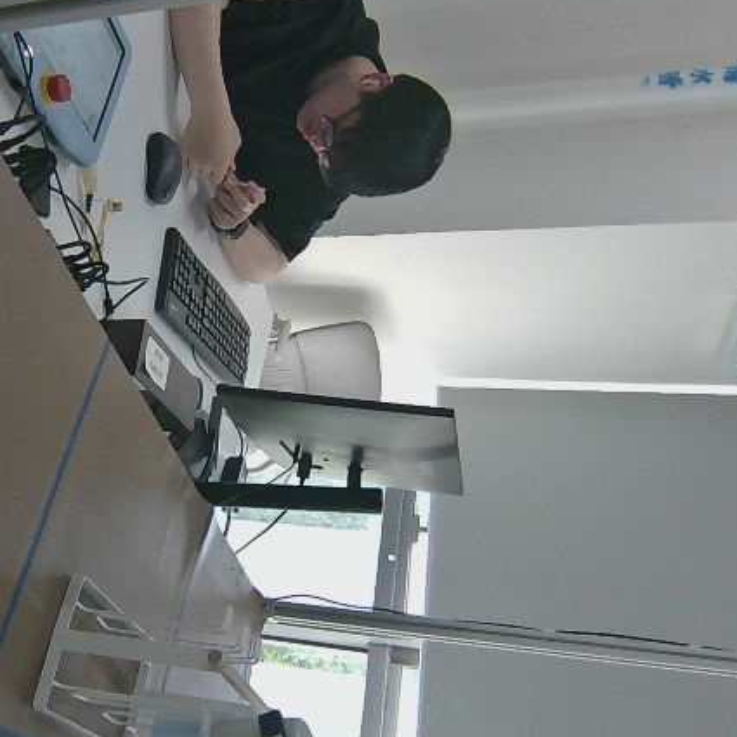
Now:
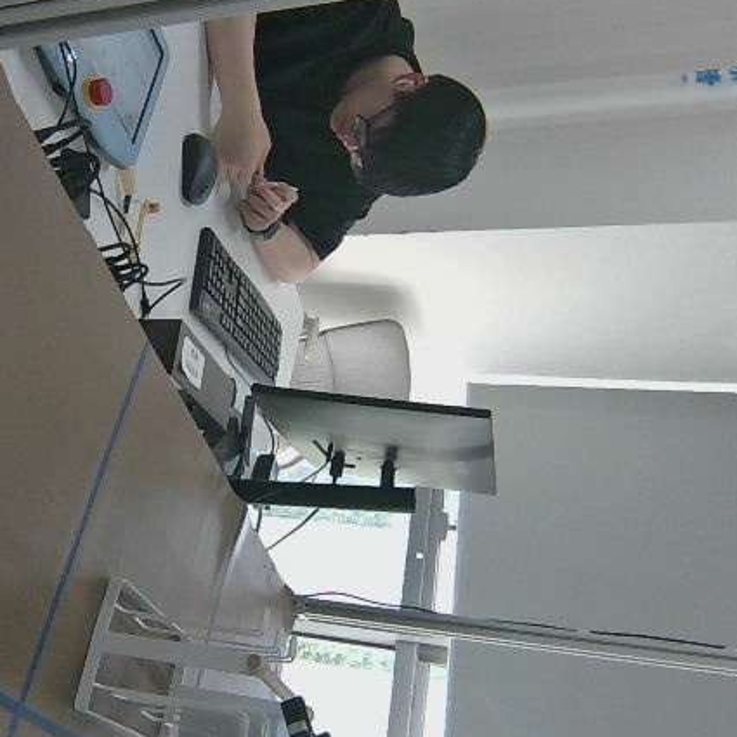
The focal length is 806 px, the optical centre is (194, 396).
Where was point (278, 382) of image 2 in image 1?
[246, 384]
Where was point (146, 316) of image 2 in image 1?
[109, 316]
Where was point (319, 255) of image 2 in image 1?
[287, 256]
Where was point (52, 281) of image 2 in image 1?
[7, 279]
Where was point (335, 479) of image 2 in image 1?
[302, 480]
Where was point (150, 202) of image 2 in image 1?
[112, 201]
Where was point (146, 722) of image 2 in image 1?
[108, 725]
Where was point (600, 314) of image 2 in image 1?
[567, 316]
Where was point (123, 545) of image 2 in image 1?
[84, 548]
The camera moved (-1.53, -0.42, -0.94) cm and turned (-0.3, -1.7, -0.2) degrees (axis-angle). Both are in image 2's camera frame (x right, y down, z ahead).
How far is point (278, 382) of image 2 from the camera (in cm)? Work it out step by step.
Match in image 1: (246, 384)
Lens distortion: small
Without the rotation = (246, 384) rotated by (0.3, 1.7, 0.2) degrees = (270, 380)
Disparity in x = 270 - 278 = -8 px, too small to triangulate
Estimated depth: about 168.1 cm
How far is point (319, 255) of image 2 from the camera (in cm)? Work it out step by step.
Match in image 1: (287, 256)
Lens distortion: small
Without the rotation = (287, 256) rotated by (0.3, 1.7, 0.2) degrees = (312, 251)
Disparity in x = 312 - 319 = -7 px, too small to triangulate
Estimated depth: about 164.9 cm
